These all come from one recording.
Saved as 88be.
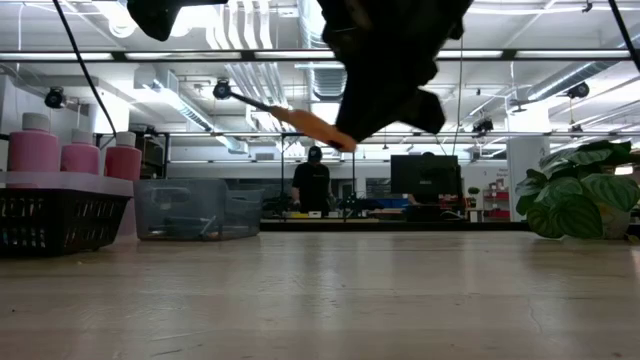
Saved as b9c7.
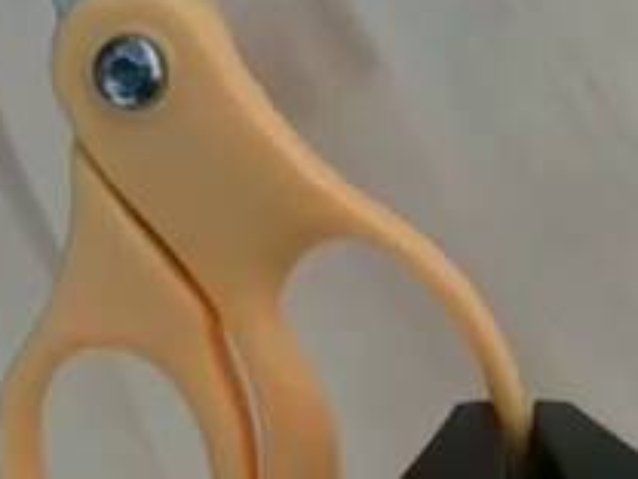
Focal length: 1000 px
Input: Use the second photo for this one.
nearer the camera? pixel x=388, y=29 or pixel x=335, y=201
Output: pixel x=335, y=201
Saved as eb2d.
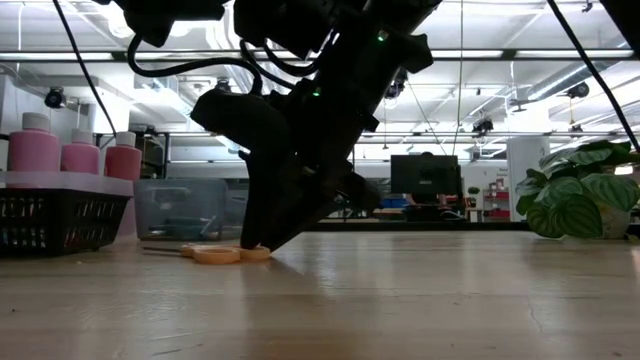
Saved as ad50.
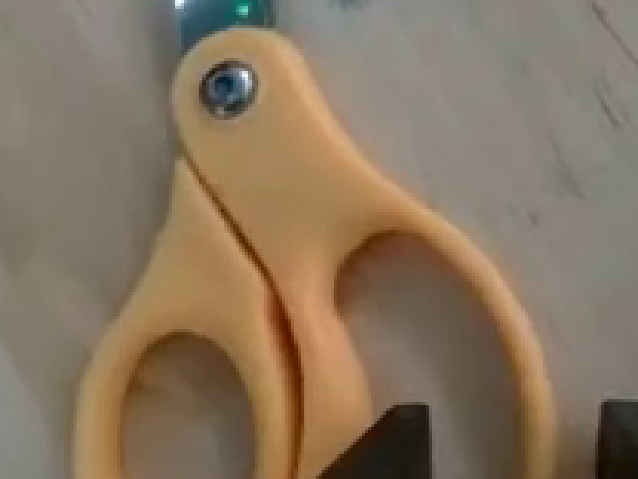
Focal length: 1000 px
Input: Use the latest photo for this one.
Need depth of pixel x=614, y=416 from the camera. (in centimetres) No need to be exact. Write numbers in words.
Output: ten centimetres
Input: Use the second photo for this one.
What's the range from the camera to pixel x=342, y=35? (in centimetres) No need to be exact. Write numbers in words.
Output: twenty-three centimetres
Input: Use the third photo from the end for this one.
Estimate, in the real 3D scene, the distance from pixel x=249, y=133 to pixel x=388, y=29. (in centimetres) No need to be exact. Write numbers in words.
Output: thirteen centimetres
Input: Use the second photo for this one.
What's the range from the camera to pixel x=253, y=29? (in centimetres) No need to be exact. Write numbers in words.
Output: twenty-four centimetres
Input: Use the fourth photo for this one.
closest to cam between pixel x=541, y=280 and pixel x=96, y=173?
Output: pixel x=541, y=280
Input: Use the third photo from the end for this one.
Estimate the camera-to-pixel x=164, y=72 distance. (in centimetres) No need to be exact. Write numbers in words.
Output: eleven centimetres
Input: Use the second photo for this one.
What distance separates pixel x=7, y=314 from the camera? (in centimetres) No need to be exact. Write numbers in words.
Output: twenty-five centimetres
